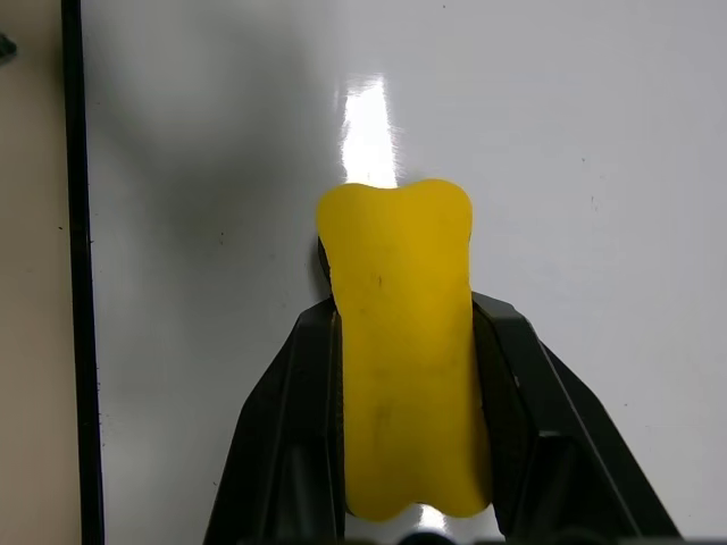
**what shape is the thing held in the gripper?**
It's a long rounded block with a slight waist and a shallow dip in each end.

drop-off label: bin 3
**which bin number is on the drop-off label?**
The drop-off label says bin 3.

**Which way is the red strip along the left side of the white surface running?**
The strip on the left is black, not red, and it runs roughly top to bottom in the view.

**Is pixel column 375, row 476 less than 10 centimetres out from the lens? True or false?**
True.

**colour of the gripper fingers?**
Black

